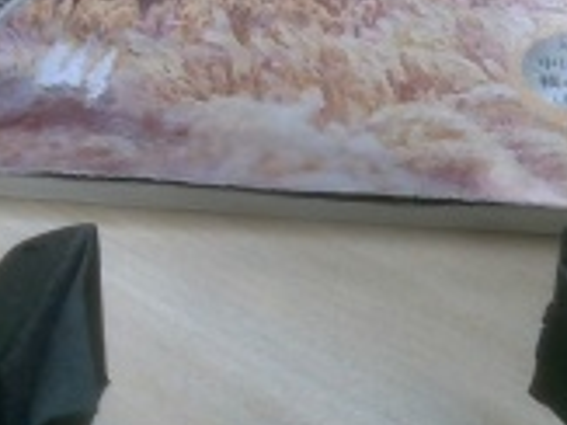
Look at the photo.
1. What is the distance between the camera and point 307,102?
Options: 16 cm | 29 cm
16 cm
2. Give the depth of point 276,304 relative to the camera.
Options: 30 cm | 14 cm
14 cm
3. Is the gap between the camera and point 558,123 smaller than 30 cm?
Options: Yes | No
Yes
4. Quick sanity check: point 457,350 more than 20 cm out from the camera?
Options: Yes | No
No
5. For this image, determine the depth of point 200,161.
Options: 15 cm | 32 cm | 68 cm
15 cm
